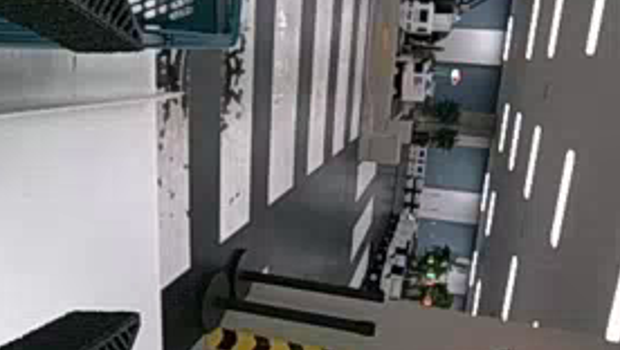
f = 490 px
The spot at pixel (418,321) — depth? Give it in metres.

2.90 m

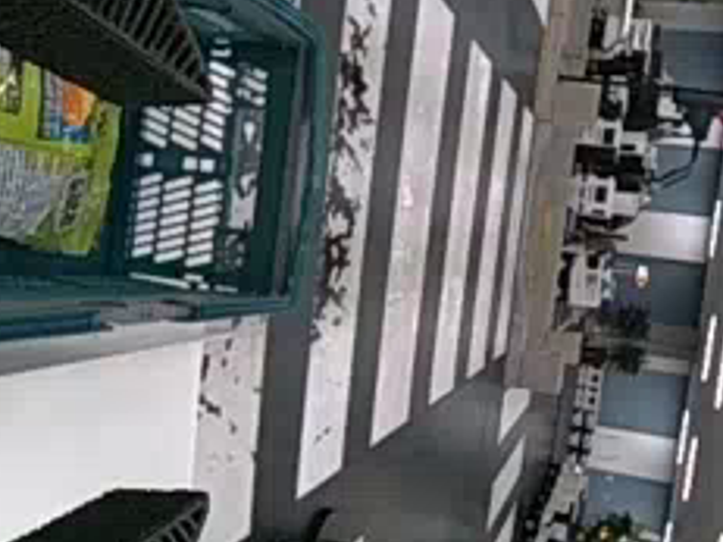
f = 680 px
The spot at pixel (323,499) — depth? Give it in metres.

2.88 m

